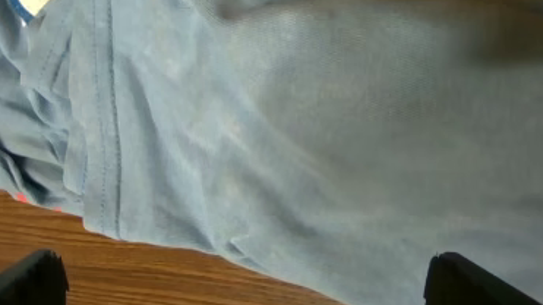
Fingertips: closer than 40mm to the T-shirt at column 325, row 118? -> No.
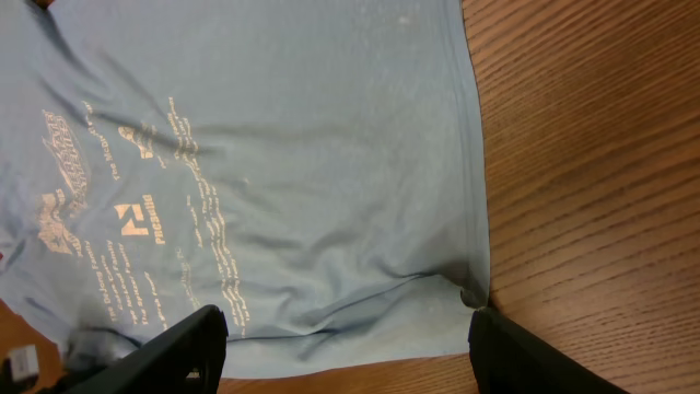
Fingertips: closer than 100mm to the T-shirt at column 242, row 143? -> No.
